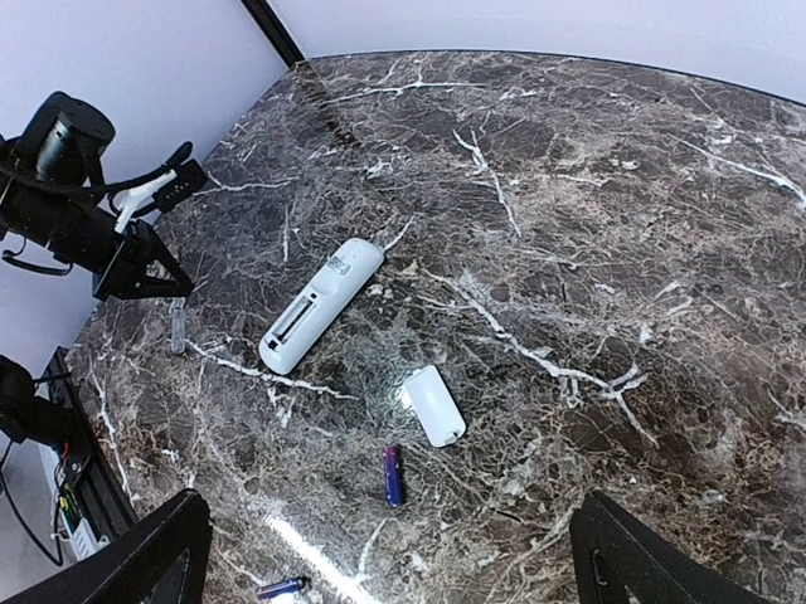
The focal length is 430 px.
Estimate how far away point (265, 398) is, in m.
0.37
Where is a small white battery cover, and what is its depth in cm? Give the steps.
Location: (423, 389)
Edge pixels: (418, 415), (452, 398)
Apparent span = sqrt((452 - 418)^2 + (415 - 398)^2) = 38 px
Actual span: about 2.7 cm
Depth = focal length * actual span / apparent span = 430 * 2.7 / 38 = 30.6 cm
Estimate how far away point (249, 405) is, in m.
0.37
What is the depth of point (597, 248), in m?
0.31
